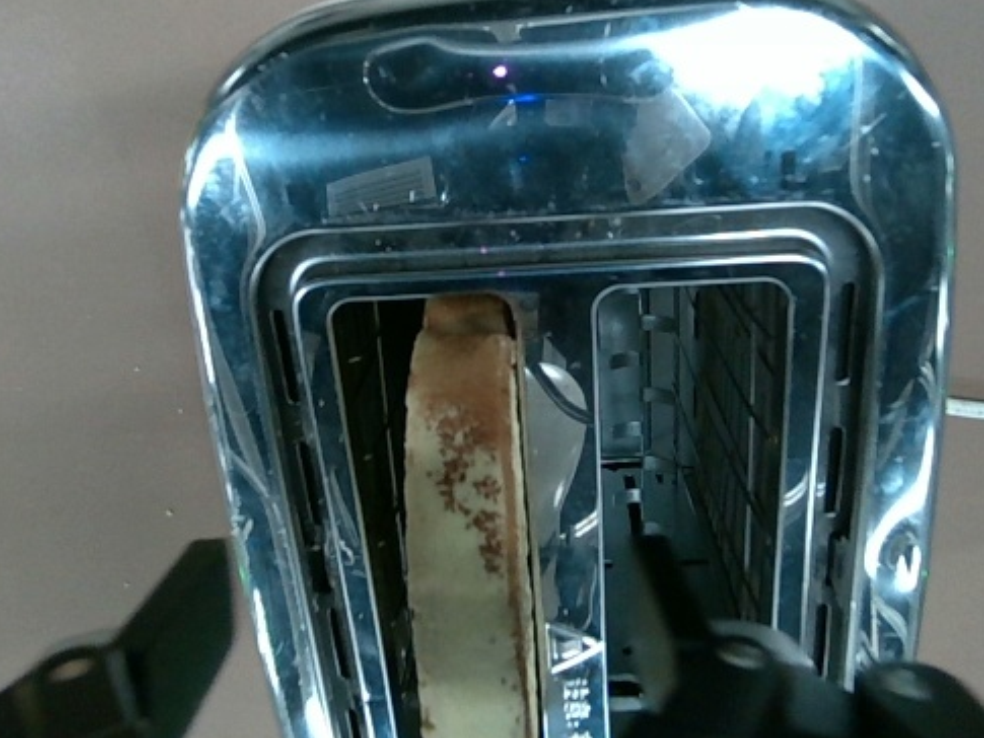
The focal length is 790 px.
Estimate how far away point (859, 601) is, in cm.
16.8
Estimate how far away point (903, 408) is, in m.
0.15
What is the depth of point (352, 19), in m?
0.14
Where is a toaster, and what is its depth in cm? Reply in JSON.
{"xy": [690, 161], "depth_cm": 13.9}
